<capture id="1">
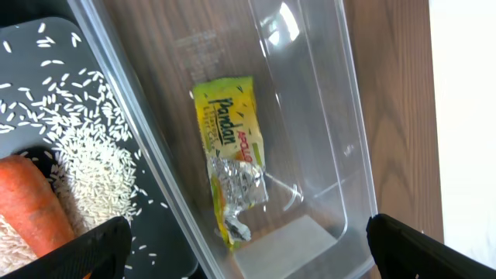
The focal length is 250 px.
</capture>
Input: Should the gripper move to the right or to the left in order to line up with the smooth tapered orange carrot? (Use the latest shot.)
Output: Left
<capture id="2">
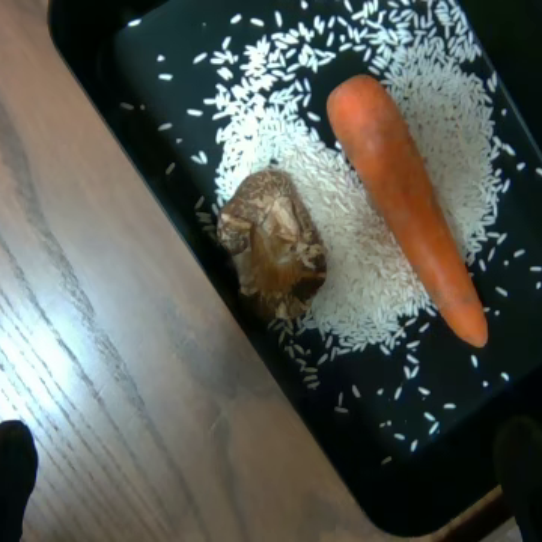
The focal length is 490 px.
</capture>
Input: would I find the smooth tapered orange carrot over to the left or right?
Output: Right
